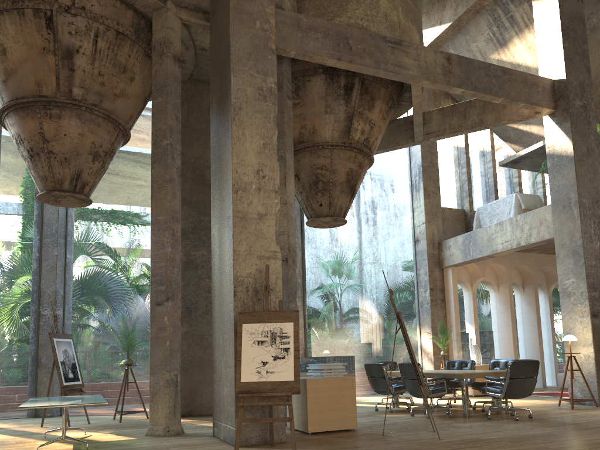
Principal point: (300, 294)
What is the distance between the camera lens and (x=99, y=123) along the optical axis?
316 inches

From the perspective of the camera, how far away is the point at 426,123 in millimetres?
11337

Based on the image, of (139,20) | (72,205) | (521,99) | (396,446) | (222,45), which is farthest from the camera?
(521,99)

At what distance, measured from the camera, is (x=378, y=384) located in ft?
30.7

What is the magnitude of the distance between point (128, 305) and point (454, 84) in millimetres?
33850

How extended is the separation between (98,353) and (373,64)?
1335 inches

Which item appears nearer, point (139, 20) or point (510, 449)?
point (510, 449)

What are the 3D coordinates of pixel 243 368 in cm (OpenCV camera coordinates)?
(-62, 81, 562)

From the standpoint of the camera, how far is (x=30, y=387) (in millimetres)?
31830

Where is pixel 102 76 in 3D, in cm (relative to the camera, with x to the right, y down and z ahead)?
(-300, -331, 781)

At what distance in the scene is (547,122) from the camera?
1032cm

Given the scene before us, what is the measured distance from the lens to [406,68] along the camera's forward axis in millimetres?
8758

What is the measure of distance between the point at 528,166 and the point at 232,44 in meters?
10.7

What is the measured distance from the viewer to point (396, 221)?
5824cm

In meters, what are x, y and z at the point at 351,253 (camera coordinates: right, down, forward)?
(5.53, -4.39, 54.89)

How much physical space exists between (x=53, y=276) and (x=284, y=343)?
6.81 m

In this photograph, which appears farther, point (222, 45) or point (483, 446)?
point (222, 45)

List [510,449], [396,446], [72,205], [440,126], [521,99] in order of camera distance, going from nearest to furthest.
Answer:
[510,449]
[396,446]
[72,205]
[521,99]
[440,126]

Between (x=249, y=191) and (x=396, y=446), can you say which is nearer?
(x=396, y=446)

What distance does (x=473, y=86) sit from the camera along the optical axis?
9.32 metres

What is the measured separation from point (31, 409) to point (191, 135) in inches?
1157

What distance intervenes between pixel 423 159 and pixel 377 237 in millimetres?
42736

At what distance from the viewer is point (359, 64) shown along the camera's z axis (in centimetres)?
838
